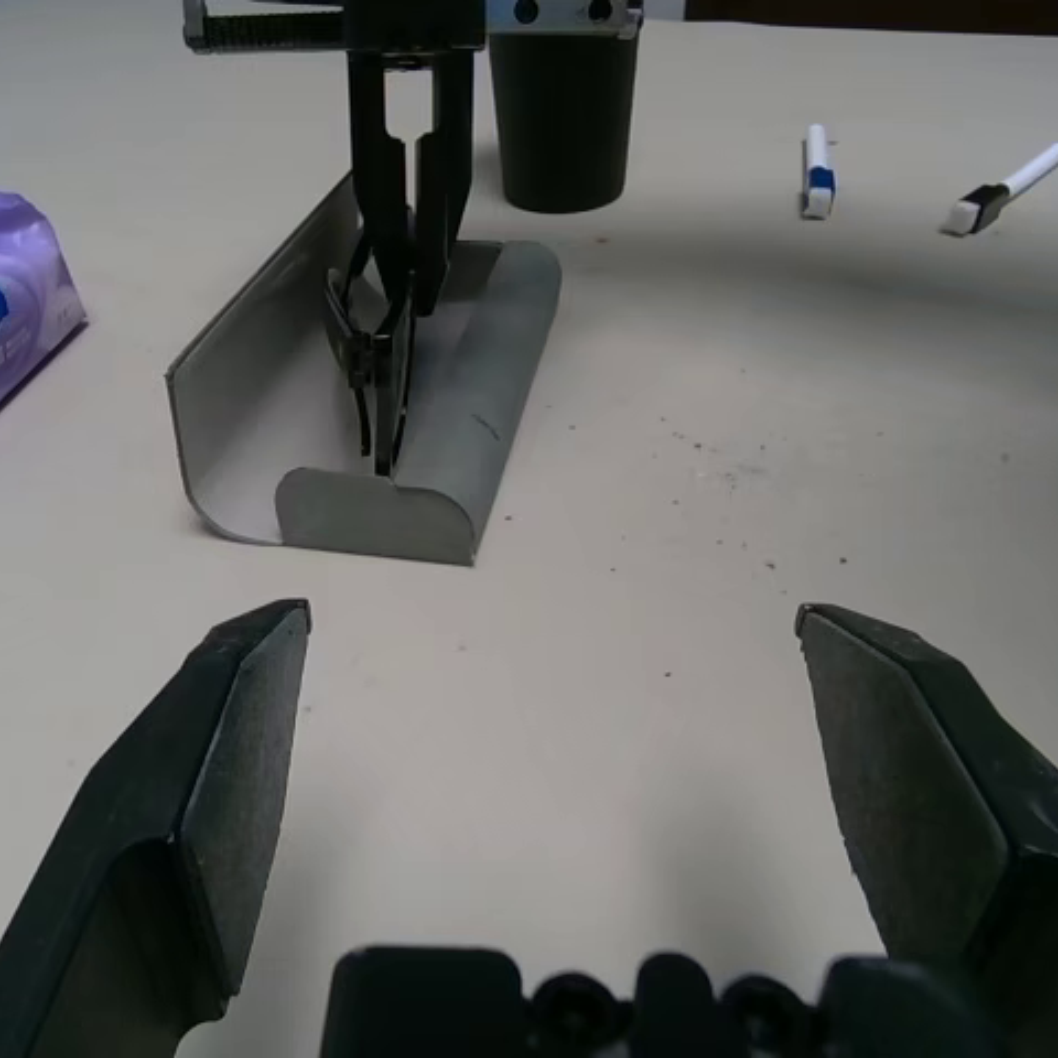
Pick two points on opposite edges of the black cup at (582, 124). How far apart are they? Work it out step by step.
Real span ≈ 5.8 cm
Edges: (499, 124), (629, 124)
Span in pixels = 629 - 499 = 130 px
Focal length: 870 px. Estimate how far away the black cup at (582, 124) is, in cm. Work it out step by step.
Depth = focal length × real span / span in pixels = 870 × 5.8 / 130 = 38.8 cm
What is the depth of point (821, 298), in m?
0.324
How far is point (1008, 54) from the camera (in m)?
0.543
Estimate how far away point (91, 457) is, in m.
0.282
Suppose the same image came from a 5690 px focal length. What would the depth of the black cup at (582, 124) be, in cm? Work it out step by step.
Depth = focal length × real span / span in pixels = 5690 × 5.8 / 130 = 253.9 cm
